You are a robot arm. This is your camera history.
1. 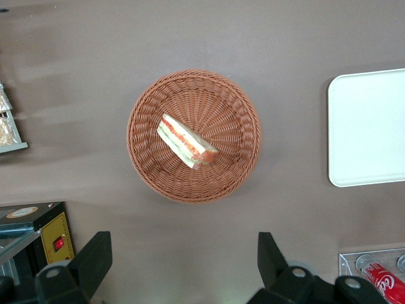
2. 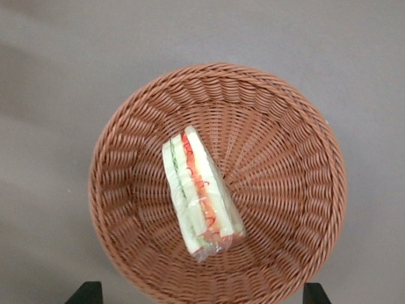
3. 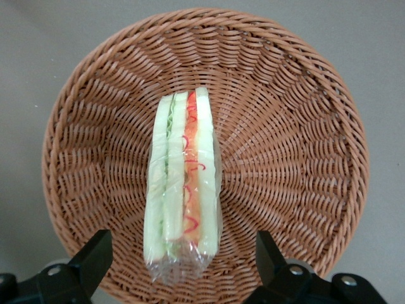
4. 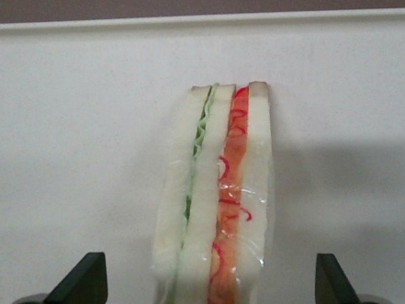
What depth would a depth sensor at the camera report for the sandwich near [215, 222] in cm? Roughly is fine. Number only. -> 14
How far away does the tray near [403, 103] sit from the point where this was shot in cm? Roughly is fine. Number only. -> 20
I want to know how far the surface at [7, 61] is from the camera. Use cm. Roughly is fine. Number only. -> 24
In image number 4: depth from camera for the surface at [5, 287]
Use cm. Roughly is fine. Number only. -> 26
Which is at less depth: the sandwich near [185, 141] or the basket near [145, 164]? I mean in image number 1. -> sandwich
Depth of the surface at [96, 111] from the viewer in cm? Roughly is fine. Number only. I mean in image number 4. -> 23
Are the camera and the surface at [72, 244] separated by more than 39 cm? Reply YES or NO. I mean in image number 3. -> NO
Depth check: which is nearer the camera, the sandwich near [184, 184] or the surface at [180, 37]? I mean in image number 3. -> sandwich near [184, 184]
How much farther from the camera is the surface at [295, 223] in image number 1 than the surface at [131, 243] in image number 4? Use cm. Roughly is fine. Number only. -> 39
